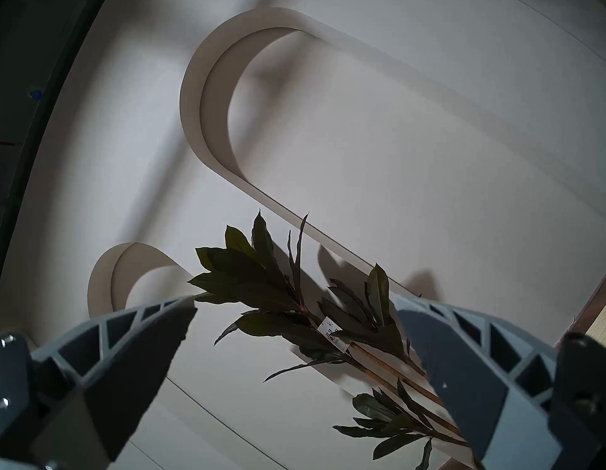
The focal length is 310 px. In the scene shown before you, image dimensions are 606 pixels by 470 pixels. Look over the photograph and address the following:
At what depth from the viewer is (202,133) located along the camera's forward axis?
1541mm

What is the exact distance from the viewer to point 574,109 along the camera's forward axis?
98.6 centimetres

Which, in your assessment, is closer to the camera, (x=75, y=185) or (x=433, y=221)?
(x=433, y=221)

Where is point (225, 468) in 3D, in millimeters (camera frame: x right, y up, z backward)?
(-420, -1286, -1539)

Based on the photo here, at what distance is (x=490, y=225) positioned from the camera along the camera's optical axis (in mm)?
1283

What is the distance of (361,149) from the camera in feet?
4.51

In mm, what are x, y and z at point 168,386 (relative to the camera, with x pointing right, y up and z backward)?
(-792, -908, -1727)

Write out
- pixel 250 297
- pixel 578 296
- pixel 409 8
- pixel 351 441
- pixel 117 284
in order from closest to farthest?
pixel 250 297
pixel 409 8
pixel 578 296
pixel 351 441
pixel 117 284

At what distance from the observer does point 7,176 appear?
1.62m

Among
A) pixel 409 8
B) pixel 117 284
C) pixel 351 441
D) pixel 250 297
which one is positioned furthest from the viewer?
pixel 117 284

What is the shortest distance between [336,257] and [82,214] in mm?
1426

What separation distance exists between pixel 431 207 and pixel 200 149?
1.13 meters

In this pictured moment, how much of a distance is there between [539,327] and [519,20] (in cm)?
133.5

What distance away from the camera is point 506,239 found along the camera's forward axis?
4.174ft

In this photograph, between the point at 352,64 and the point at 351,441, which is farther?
the point at 351,441

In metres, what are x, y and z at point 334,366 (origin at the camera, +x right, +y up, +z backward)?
(0.140, -0.580, -1.332)

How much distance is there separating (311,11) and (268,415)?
2.02 metres

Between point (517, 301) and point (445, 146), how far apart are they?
775 mm

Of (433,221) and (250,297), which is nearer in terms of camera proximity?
(250,297)

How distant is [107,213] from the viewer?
152.8 cm

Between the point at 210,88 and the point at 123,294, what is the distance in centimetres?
132.8

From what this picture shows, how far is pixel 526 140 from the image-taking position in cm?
107.4

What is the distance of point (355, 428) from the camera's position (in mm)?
1029
